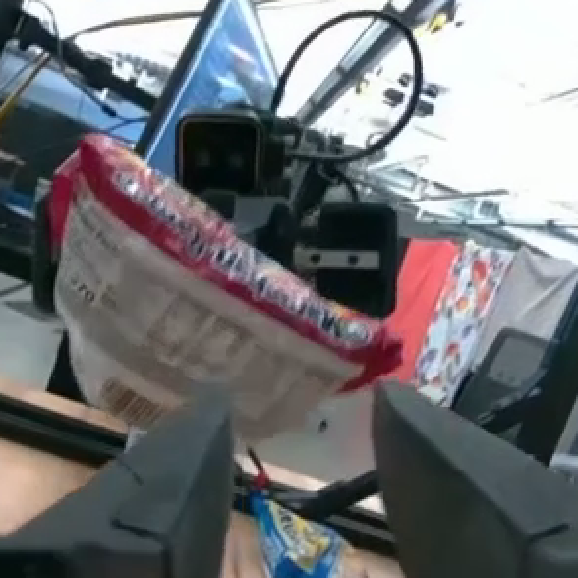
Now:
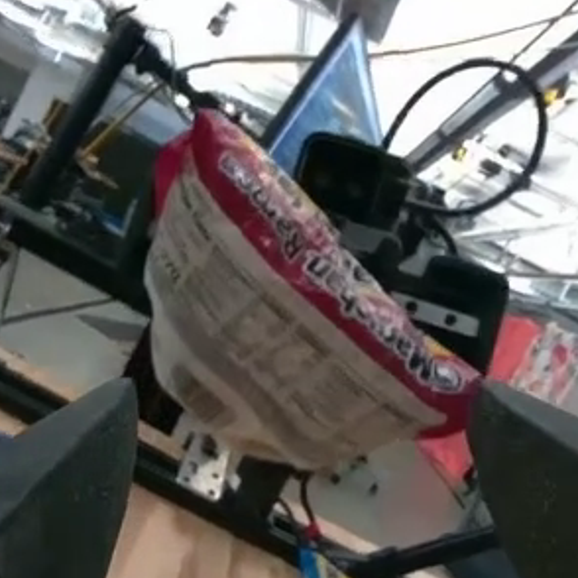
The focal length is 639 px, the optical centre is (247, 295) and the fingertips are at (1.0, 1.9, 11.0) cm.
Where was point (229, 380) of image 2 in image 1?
[163, 382]
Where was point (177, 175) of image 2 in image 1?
[73, 200]
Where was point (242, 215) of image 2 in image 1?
[145, 225]
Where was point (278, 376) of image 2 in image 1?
[208, 366]
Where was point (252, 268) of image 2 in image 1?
[165, 272]
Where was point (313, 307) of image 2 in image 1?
[228, 295]
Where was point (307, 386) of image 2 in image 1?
[236, 369]
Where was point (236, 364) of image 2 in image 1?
[167, 364]
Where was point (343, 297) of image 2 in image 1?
[252, 282]
